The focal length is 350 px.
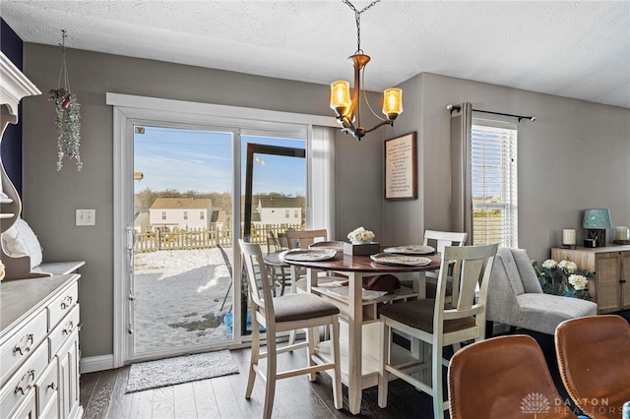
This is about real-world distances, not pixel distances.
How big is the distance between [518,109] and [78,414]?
14.7 feet

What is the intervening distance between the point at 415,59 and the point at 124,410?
3326 mm

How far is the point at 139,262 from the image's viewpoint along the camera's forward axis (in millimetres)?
2973

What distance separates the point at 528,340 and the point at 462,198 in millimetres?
2340

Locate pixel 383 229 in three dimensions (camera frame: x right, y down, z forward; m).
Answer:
(0.72, 0.21, 3.74)

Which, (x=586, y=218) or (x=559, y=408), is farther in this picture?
(x=586, y=218)

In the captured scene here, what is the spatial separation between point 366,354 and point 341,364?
0.24 m

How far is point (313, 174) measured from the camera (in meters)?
3.43

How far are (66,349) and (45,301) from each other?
1.45ft

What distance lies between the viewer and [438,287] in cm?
194

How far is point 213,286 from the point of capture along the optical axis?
10.5 feet

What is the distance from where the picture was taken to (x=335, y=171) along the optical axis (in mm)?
3473

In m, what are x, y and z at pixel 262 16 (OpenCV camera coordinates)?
(-0.34, -1.25, 2.29)

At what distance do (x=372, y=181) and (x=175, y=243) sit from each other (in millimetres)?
2004

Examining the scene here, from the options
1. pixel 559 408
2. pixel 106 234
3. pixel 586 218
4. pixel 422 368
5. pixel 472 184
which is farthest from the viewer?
pixel 586 218

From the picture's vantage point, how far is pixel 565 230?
12.8 feet

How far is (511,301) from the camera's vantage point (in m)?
2.88

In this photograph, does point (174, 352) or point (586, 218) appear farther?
point (586, 218)

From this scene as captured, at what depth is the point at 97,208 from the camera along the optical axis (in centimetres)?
276

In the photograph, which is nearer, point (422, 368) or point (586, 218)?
point (422, 368)

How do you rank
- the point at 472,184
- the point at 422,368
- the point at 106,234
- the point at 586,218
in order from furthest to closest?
the point at 586,218 > the point at 472,184 > the point at 106,234 > the point at 422,368

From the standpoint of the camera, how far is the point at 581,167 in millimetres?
4145

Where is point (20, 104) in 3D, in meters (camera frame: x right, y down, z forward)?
(-2.13, -0.76, 2.56)
